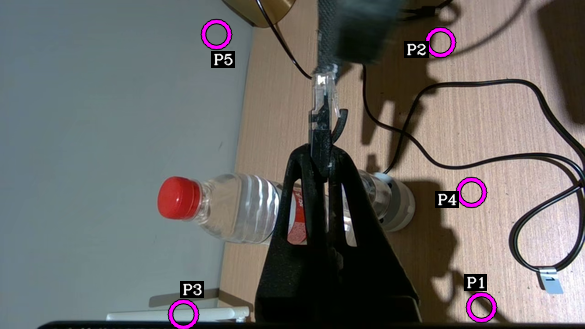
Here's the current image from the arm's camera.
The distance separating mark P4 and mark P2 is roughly 17.4 cm.
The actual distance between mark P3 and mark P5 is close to 46.7 cm.
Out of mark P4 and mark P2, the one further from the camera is mark P2.
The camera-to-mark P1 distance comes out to 25.8 cm.
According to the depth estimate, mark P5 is 55.1 cm from the camera.
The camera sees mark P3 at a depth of 37.9 cm.
